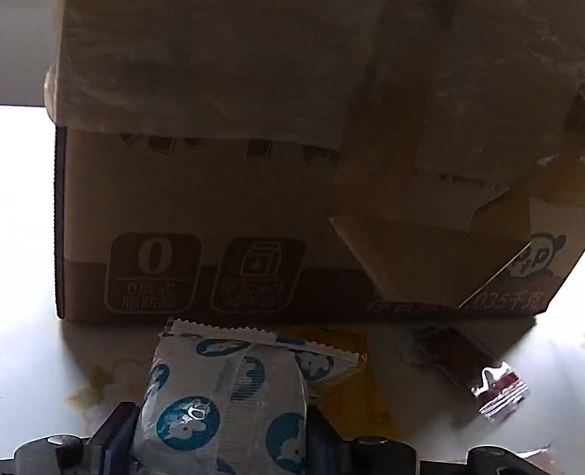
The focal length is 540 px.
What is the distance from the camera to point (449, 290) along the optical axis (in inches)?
7.41

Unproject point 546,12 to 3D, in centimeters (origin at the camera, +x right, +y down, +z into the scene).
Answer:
(9.8, -8.6, 17.8)

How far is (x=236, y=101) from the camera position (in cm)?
17.3

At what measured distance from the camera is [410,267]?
19.0 centimetres

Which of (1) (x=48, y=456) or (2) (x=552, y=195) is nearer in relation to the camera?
(1) (x=48, y=456)

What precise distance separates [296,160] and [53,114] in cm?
8.5

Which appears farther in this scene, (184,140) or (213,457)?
(184,140)

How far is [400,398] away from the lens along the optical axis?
0.24 metres

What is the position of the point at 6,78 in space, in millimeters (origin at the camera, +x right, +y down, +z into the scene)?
(-729, -436, 1244)

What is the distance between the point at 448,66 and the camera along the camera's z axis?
18.6 centimetres

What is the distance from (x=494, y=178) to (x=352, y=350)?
100 millimetres

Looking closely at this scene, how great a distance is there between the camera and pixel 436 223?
0.22m

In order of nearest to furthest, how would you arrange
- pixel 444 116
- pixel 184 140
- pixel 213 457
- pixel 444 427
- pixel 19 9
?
pixel 213 457 < pixel 184 140 < pixel 444 116 < pixel 444 427 < pixel 19 9

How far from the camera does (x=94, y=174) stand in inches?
6.89

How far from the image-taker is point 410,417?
233 millimetres

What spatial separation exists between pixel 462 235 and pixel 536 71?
7.5 centimetres

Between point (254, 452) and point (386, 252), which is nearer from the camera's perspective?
point (254, 452)

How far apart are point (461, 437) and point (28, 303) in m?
0.21

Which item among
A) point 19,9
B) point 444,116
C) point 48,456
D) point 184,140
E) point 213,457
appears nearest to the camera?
point 48,456

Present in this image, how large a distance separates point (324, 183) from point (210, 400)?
10.6 cm

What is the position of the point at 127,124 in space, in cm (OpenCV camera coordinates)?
(-5.2, -3.7, 16.6)

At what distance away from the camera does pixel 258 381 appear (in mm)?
127

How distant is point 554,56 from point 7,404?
253mm
